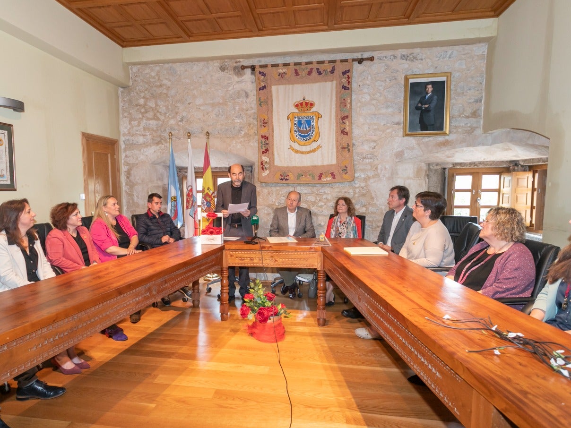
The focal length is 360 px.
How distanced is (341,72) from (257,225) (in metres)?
2.74

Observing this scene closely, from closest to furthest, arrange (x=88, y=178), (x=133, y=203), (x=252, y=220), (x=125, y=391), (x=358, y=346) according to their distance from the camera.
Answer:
1. (x=125, y=391)
2. (x=358, y=346)
3. (x=252, y=220)
4. (x=88, y=178)
5. (x=133, y=203)

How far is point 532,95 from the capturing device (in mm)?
4040

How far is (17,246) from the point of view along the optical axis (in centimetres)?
252

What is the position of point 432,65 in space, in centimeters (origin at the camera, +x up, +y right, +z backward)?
(201, 198, -518)

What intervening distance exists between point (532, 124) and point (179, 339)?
13.6 ft

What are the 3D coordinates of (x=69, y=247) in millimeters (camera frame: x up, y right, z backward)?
(-304, -1943, -3112)

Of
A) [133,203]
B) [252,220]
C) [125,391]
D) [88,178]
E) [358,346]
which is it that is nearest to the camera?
[125,391]

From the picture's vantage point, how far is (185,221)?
18.0 ft

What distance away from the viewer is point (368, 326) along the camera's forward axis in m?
3.52

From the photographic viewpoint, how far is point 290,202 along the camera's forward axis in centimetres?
464

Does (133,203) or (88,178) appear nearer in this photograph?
(88,178)

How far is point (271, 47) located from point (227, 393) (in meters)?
4.50

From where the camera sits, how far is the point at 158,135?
5566mm

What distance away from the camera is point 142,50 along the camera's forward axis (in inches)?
211

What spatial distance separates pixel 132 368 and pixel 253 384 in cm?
94

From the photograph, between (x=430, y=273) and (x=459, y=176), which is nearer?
(x=430, y=273)

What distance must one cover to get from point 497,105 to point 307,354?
12.7 feet

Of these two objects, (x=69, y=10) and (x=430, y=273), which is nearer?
(x=430, y=273)

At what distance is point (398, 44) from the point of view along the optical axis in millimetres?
4986

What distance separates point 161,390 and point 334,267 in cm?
168

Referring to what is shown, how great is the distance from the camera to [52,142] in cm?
417

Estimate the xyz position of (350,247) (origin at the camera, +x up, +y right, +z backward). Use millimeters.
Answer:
(-319, 608, -3504)
